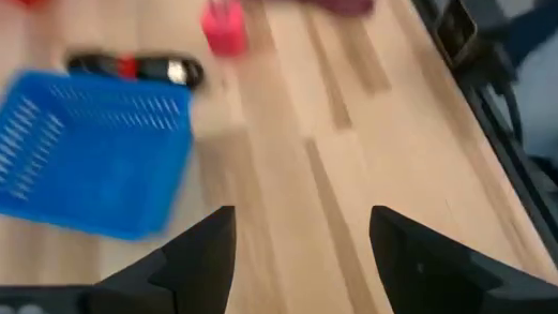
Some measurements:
1. From the camera's point of view, which is nearer: point column 417, row 272 or point column 93, row 73?
Point column 417, row 272 is in front.
2. How far away does point column 303, row 151 sit from the point where this was shot?
It's roughly 301 millimeters from the lens.
3. Point column 402, row 73 or point column 268, row 197: which one is farther away from the camera?
Farther: point column 402, row 73
4. camera to point column 122, row 195 distance pls
About 289 millimeters from the camera.
5. how far apart point column 232, row 297 and point column 122, row 195
Looks like 126 millimeters.
6. camera to point column 232, row 297 distance pls
255 millimeters or so.
7. How far is point column 303, row 151 away from point column 402, row 73?
approx 124 millimeters
8. How far is point column 417, row 272 from point column 268, row 197?
Around 212 millimeters.
